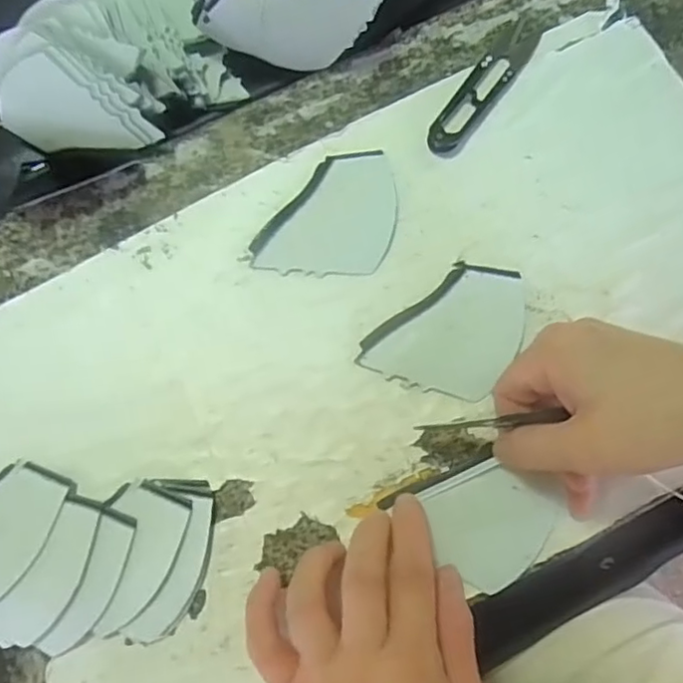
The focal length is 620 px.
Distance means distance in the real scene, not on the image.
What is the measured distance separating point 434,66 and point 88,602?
351mm

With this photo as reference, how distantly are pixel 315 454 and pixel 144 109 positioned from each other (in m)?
0.21

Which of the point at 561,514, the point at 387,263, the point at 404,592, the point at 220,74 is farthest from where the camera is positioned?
the point at 220,74

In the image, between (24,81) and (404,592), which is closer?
(404,592)

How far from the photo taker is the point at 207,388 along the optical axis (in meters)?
0.33

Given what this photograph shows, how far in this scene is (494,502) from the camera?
1.018 feet

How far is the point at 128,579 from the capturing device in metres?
0.30

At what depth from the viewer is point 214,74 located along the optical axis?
383 millimetres

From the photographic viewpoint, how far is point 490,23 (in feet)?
1.23

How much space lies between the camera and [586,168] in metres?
0.35

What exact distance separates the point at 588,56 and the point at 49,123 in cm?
32.1

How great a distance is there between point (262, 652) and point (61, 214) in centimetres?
26.0

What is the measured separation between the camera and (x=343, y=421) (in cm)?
32.4

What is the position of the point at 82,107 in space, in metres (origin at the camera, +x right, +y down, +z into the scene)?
(-0.145, -0.131, 0.344)

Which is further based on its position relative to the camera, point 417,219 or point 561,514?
point 417,219

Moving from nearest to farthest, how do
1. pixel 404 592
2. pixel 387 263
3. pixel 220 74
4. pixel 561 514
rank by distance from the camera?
pixel 404 592
pixel 561 514
pixel 387 263
pixel 220 74

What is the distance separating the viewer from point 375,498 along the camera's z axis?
0.32 meters

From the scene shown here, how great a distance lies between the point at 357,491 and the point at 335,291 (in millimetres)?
108

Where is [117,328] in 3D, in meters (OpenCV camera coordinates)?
(-0.123, -0.007, 0.339)

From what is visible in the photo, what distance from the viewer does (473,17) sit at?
0.38 meters

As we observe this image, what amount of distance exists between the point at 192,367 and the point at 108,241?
3.64 inches

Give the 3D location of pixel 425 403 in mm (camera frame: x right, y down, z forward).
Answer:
(44, 33, 324)

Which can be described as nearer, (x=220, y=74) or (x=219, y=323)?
(x=219, y=323)
